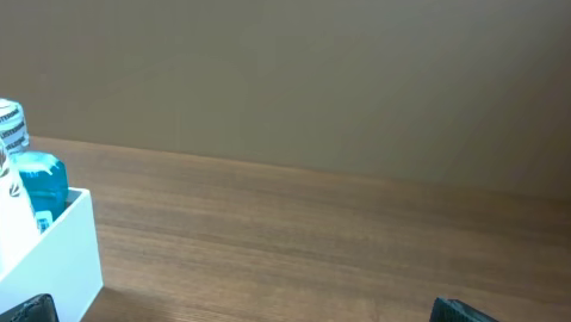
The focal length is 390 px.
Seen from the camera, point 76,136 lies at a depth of 64.1 centimeters.
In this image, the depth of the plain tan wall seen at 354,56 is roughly 55.8 centimeters.
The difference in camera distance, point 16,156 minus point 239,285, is -10.6 centimeters.
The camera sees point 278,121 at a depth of 60.5 centimeters.
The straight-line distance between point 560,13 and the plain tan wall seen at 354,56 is 25.6 centimeters.
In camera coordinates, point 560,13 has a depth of 52.0 centimeters.
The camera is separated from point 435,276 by 41.9 centimeters.
